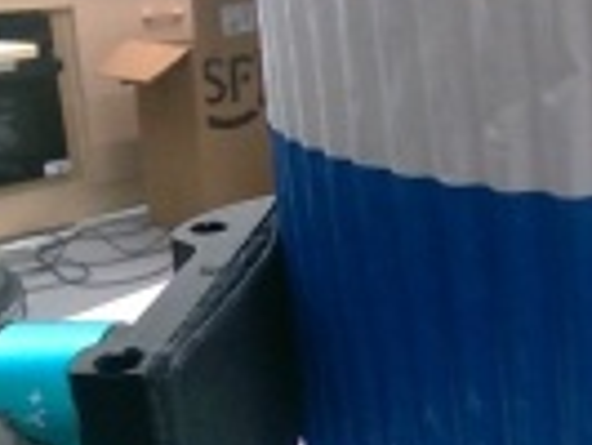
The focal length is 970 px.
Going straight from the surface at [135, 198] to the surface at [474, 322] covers 10.0 feet.
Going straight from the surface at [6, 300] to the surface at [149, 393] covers 3.9 feet.
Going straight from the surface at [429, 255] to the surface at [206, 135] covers 8.6 feet.
